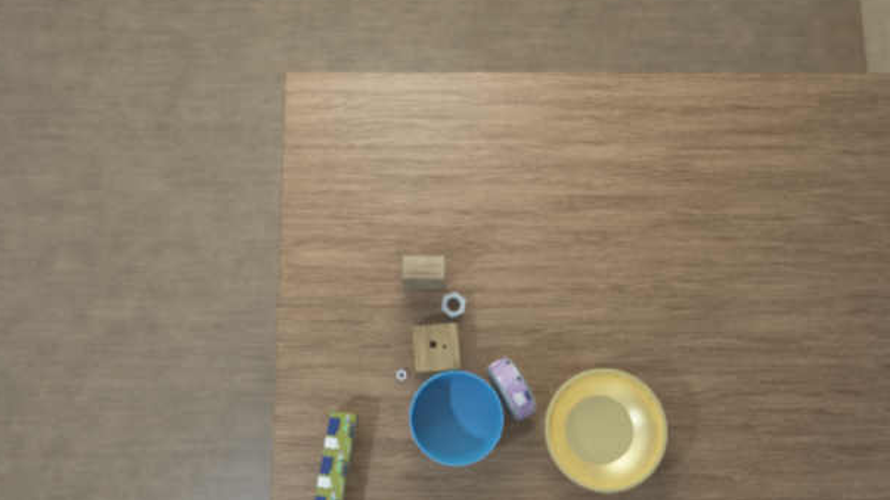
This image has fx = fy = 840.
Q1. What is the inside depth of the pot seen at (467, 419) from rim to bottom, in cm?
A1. About 6.6 cm

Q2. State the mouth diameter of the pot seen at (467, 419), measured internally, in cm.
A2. About 12.0 cm

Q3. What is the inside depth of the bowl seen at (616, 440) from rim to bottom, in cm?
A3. About 4.0 cm

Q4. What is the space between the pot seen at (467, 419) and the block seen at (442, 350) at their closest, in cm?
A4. About 0.7 cm

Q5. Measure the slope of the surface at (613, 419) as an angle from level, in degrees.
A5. About 0°

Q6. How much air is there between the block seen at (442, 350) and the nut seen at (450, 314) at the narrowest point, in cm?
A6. About 1.1 cm

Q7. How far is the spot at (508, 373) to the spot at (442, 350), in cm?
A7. About 10.6 cm

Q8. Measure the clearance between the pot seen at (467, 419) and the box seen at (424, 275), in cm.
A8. About 12.4 cm

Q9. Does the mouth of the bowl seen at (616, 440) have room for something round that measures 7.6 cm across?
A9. Yes

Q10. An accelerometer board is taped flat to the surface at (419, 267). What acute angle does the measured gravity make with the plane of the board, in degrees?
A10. About 90°

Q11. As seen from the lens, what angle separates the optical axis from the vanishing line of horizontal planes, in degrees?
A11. About 77°

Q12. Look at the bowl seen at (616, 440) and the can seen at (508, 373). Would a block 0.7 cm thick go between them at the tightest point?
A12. Yes

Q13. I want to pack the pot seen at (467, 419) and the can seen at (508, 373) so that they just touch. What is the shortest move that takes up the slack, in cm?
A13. About 0.7 cm

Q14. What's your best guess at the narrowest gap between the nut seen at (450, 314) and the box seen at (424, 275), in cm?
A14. About 1.2 cm

